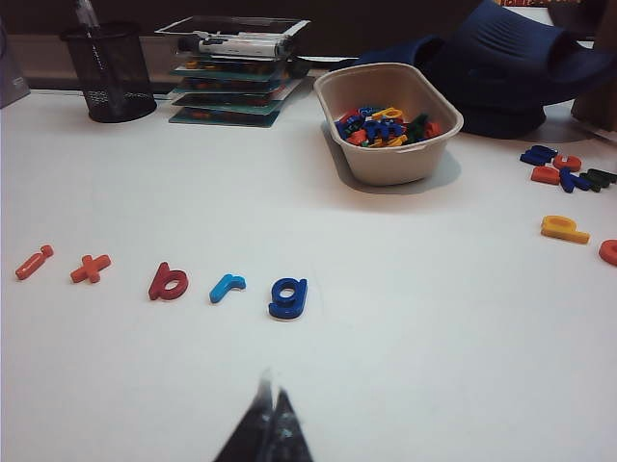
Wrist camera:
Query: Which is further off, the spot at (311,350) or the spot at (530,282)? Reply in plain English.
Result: Looks like the spot at (530,282).
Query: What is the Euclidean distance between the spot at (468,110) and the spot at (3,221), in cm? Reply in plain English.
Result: About 45.7 centimetres, straight-line.
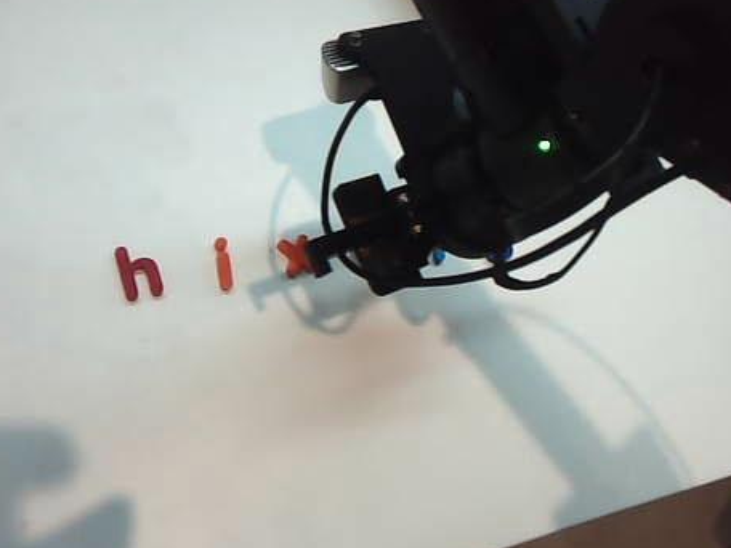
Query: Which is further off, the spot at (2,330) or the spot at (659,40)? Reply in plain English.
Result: Looks like the spot at (2,330).
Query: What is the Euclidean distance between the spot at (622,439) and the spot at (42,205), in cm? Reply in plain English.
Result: About 40.5 centimetres, straight-line.
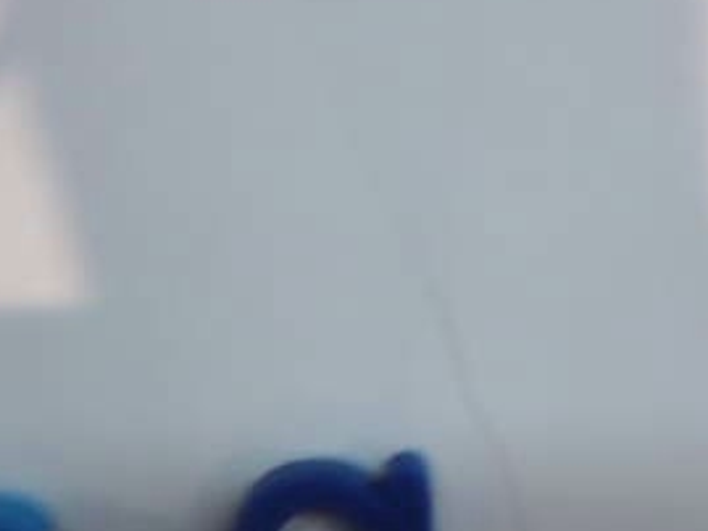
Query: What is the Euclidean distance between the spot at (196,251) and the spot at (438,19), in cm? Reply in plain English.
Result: About 3.6 centimetres, straight-line.
